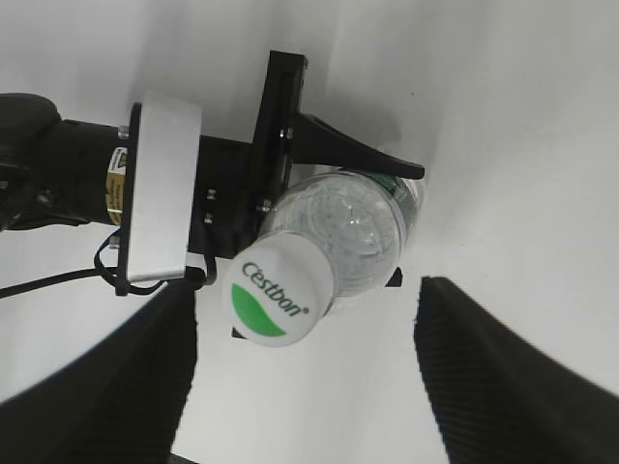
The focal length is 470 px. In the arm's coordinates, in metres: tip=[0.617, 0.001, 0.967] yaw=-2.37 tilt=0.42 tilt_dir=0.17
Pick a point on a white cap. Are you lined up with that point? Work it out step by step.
White cap: at (278, 282)
Where the gripper would land: (375, 234)
Gap right in the picture ≈ -0.016 m
Gap up in the picture ≈ -0.001 m
Picture right, in the arm's axes = (cos(yaw), sin(yaw)) = (cos(-2.37), sin(-2.37)) = (-0.717, -0.697)
Picture up, in the arm's axes = (-sin(yaw), cos(yaw)) = (0.697, -0.717)
Move = gap right · picture right + gap up · picture up = -0.016 · (-0.717, -0.697) + (-0.001) · (0.697, -0.717) = (0.011, 0.012) m
Goal = tip + move = (0.617, 0.001) + (0.011, 0.012) = (0.628, 0.013) m
Distance to move = √(0.011² + 0.012²) = 0.016 m
Lined up (within 0.02 m)? 0.016 < 0.02, so yes
